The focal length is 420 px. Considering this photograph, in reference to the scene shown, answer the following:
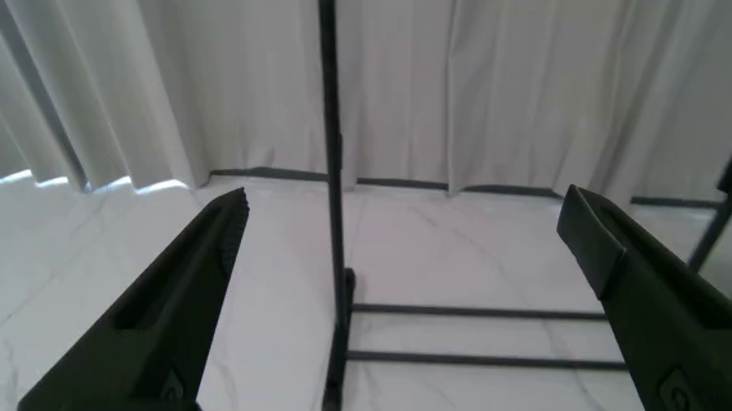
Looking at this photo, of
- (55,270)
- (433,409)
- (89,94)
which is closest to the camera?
(433,409)

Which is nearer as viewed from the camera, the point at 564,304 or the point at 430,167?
the point at 564,304

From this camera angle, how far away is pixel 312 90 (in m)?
1.35

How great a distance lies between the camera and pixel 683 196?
4.608ft

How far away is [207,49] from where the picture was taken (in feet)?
4.38

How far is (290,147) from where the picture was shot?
1501 millimetres

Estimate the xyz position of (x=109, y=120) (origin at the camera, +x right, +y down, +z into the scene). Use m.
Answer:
(-0.830, -0.274, 1.355)

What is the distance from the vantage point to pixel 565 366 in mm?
895

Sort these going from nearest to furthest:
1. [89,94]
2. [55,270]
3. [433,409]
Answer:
1. [433,409]
2. [55,270]
3. [89,94]

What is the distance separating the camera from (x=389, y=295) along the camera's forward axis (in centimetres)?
108.5

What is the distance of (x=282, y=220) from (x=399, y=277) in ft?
1.44

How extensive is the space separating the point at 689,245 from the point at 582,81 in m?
0.60

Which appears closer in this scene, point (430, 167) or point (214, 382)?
point (214, 382)

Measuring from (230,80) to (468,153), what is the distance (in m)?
0.84

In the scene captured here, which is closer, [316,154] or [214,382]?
[214,382]

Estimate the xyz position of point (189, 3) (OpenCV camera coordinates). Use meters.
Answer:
(-0.529, -0.608, 1.256)

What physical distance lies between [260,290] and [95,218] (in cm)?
67.0

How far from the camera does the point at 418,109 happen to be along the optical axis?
1.38 metres

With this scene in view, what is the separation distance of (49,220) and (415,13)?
4.311 ft

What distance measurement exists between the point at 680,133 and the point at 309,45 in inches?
47.04

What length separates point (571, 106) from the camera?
51.68 inches

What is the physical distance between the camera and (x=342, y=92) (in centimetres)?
134.3

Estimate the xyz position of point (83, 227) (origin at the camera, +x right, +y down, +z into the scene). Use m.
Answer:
(-0.882, 0.069, 1.304)
